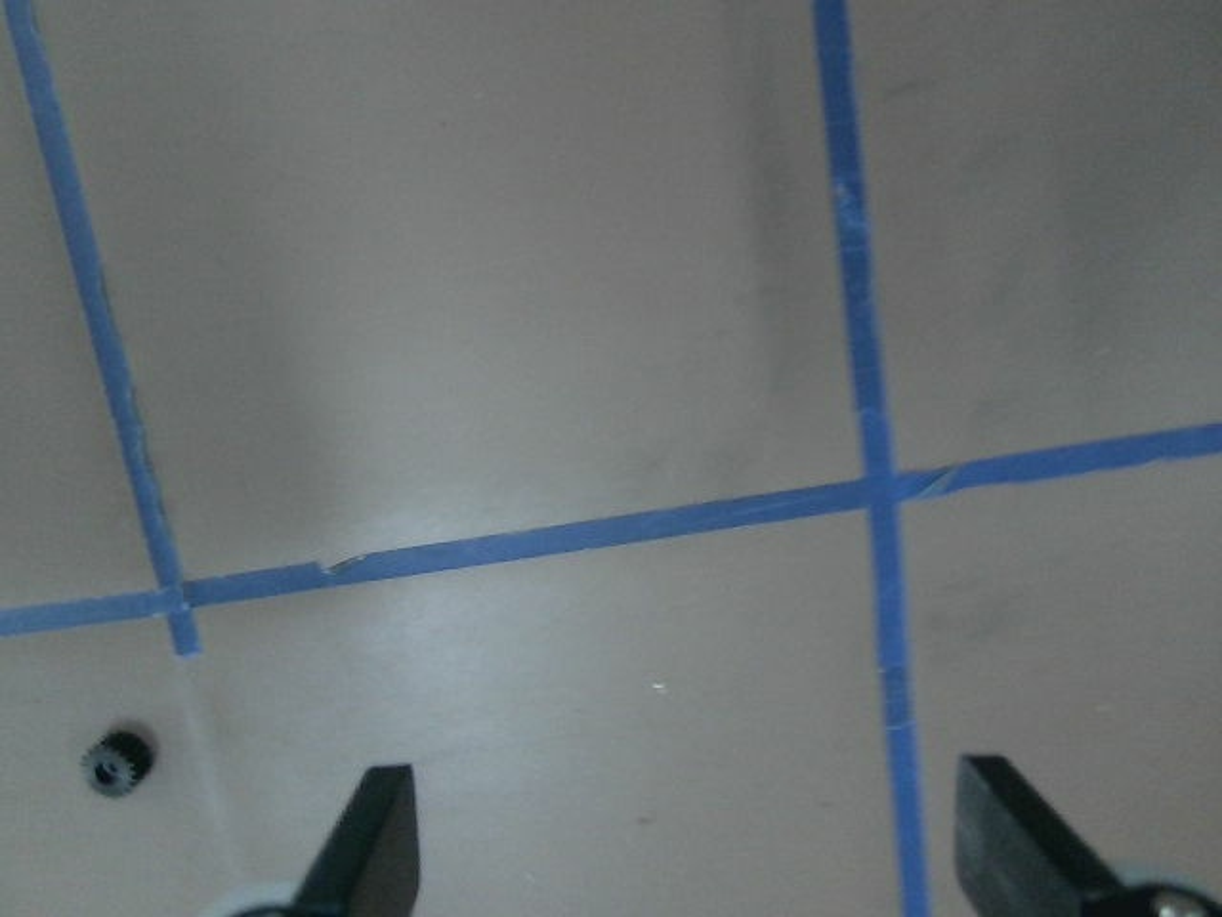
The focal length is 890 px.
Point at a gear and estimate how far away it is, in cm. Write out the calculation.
Pixel: (117, 763)
Endpoints: (98, 744), (139, 785)
Size in the image = √((139 - 98)² + (785 - 744)²) = 58 px
Actual size ≈ 2.1 cm
Depth = focal length · actual size / size in the image = 890 · 2.1 / 58 = 32.2 cm
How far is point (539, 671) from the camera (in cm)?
31.2
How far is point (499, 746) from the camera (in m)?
0.319
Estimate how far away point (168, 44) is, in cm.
27.3
